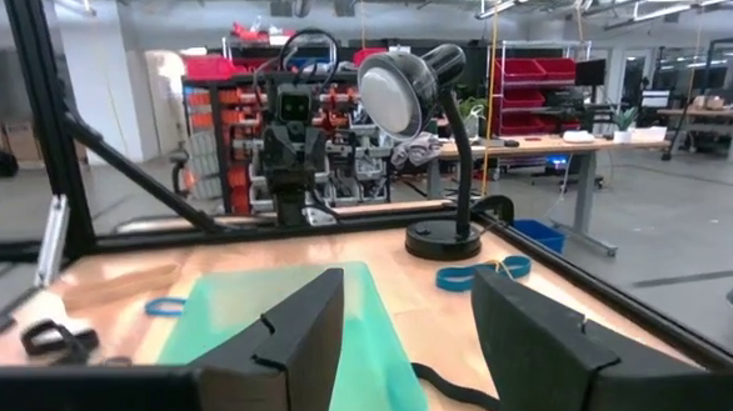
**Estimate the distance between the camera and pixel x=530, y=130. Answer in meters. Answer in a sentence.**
It's roughly 3.69 metres from the lens.

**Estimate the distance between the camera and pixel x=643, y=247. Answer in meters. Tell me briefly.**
About 2.77 metres.

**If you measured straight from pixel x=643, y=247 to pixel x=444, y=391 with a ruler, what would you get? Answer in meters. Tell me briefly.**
Straight line: 3.05 metres.

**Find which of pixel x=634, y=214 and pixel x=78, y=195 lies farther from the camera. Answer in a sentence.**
The farther one is pixel x=634, y=214.

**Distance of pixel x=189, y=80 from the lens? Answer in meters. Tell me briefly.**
2.41 metres, roughly.

